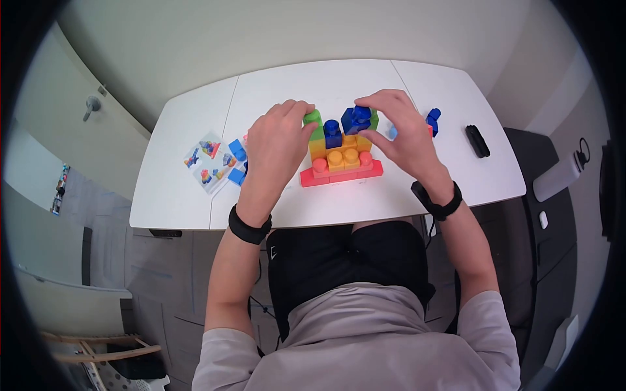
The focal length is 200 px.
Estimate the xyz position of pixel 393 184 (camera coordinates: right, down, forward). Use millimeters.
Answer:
(205, -16, 461)

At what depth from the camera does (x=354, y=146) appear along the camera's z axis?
0.382 m

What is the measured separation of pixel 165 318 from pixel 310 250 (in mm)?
1462

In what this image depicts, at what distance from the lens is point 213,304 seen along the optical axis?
0.289m

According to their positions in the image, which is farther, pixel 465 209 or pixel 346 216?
pixel 346 216

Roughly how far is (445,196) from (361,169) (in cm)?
19.2

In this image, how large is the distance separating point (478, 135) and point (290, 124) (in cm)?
60.0

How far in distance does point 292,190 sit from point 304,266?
0.646 ft

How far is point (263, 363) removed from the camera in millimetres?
204

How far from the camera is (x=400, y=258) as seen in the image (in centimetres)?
45.8

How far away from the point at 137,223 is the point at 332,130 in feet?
2.340

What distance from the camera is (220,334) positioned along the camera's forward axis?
0.228m

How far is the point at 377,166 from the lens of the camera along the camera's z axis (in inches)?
17.71

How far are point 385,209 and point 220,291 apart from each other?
1.321ft

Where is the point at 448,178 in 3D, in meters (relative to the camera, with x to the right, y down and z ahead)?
(0.215, -0.019, 0.258)

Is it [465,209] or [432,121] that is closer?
[465,209]

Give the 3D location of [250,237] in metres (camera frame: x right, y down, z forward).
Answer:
(-0.087, 0.068, 0.280)

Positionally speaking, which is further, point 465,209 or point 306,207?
point 306,207

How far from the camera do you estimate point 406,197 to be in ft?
1.523

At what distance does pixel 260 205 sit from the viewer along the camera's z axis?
26.6 centimetres

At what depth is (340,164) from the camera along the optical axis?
15.63 inches
